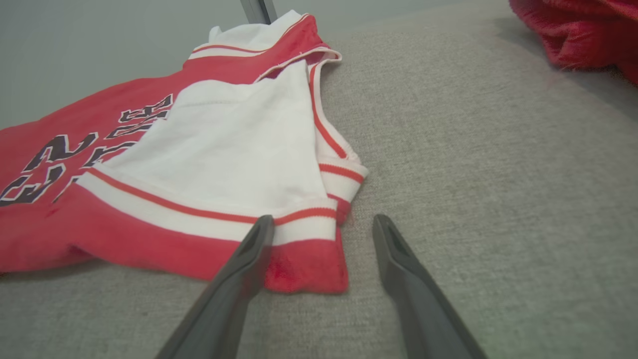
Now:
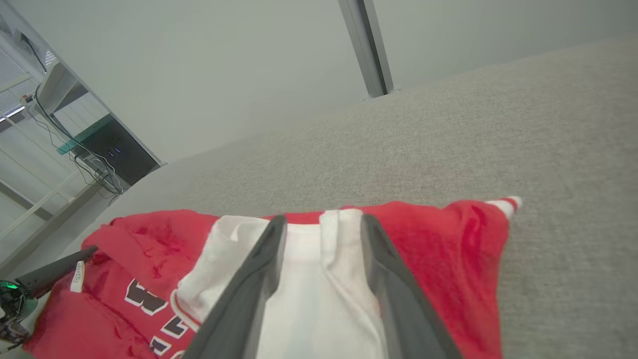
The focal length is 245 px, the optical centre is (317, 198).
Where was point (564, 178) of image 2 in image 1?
[412, 89]
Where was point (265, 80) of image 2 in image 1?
[140, 34]
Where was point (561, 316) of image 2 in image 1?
[407, 184]
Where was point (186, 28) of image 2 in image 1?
out of view
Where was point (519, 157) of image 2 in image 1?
[379, 79]
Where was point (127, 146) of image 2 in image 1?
out of view
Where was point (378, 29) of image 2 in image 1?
out of view
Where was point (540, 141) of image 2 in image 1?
[396, 66]
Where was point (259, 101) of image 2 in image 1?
[135, 62]
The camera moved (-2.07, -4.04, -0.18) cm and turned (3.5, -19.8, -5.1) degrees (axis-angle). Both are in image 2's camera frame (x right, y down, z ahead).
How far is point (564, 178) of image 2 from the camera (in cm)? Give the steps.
Match in image 1: (412, 89)
Lens distortion: too large to triangulate
Estimated depth ~ 12.5 cm
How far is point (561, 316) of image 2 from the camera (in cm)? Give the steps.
Match in image 1: (407, 184)
Lens distortion: too large to triangulate
Estimated depth ~ 8.8 cm
